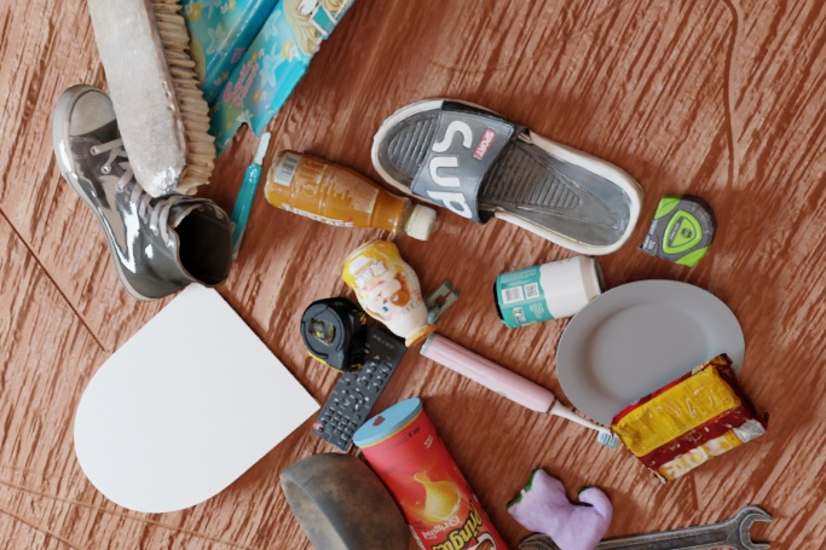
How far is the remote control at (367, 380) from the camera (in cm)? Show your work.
Edge pixels: (390, 332), (328, 443)
Actual size across the line of sight ~ 13.5 cm
Size in pixels = sqrt((390 - 328)**2 + (443 - 332)**2) = 127 px
Focal length ~ 1110 px
Distance from the camera = focal length * actual size / size in pixels = 1110 * 13.5 / 127 = 118.0 cm
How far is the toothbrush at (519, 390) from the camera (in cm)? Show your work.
Edge pixels: (423, 341), (618, 440)
Actual size across the line of sight ~ 22.3 cm
Size in pixels = sqrt((618 - 423)**2 + (440 - 341)**2) = 219 px
Distance from the camera = focal length * actual size / size in pixels = 1110 * 22.3 / 219 = 113.0 cm
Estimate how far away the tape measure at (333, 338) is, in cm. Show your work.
Edge pixels: (339, 296), (340, 371)
Actual size across the line of sight ~ 7.7 cm
Size in pixels = sqrt((340 - 339)**2 + (371 - 296)**2) = 75 px
Distance from the camera = focal length * actual size / size in pixels = 1110 * 7.7 / 75 = 114.0 cm
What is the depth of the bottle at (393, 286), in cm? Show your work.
Edge pixels: (357, 247), (424, 340)
Actual size across the line of sight ~ 11.4 cm
Size in pixels = sqrt((424 - 357)**2 + (340 - 247)**2) = 115 px
Distance from the camera = focal length * actual size / size in pixels = 1110 * 11.4 / 115 = 110.0 cm
